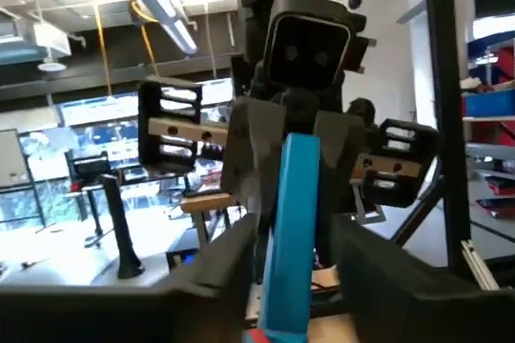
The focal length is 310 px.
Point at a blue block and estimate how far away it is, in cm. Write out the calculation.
Position in the image: (288, 268)
Edge pixels: (275, 232), (314, 236)
Size in pixels = sqrt((314 - 275)**2 + (236 - 232)**2) = 39 px
Real size ~ 1.4 cm
Distance from the camera = focal length * real size / size in pixels = 310 * 1.4 / 39 = 11.1 cm
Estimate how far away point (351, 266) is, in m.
0.09
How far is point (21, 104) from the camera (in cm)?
414.3
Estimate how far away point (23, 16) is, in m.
3.62
